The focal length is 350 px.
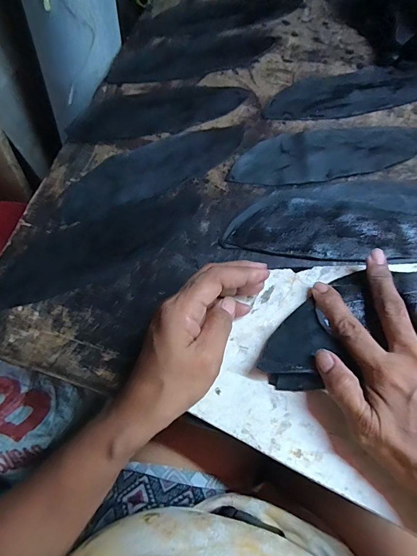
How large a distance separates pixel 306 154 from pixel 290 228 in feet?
0.314

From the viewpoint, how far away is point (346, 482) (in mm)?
245

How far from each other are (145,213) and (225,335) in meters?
0.177

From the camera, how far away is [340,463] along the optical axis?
251 mm

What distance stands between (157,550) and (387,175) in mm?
391

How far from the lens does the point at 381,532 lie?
0.300 metres

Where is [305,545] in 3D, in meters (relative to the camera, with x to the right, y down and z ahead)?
(0.079, 0.219, 0.285)

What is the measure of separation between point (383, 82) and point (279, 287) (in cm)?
30.2

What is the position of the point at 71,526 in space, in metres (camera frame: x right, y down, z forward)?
(-0.099, 0.180, 0.252)

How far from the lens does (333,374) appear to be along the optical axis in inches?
9.54

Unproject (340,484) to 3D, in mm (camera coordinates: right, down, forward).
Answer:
(93, 145, 245)

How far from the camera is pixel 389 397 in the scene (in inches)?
9.05

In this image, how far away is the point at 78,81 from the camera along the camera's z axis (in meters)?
0.468

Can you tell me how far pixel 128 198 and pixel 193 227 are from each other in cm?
7.9

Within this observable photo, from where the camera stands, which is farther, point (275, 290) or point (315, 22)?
point (315, 22)

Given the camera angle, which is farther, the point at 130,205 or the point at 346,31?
the point at 346,31

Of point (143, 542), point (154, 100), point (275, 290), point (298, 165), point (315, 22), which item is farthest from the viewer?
point (315, 22)

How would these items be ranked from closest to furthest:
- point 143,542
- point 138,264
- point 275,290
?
point 143,542
point 275,290
point 138,264

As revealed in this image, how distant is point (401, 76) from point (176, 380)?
0.443 meters

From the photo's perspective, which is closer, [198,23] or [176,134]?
[176,134]

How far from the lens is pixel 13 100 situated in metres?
0.560

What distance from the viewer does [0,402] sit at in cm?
58.4

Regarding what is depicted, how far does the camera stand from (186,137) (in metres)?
0.401
